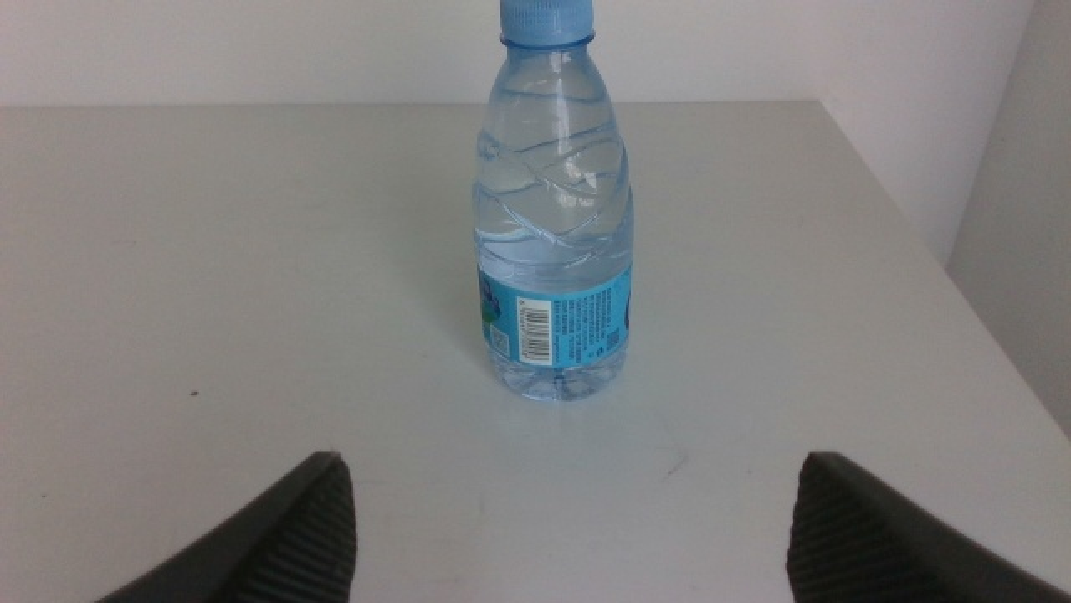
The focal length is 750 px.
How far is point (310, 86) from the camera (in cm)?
61.6
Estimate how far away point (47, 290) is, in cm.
41.0
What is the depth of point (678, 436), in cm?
31.3
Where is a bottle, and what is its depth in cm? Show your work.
Location: (553, 191)
Opposite edges: (474, 200), (631, 200)
Span in pixels = 631 - 474 = 157 px
True span ≈ 6.1 cm
Distance from the camera = focal length * true span / span in pixels = 750 * 6.1 / 157 = 29.1 cm
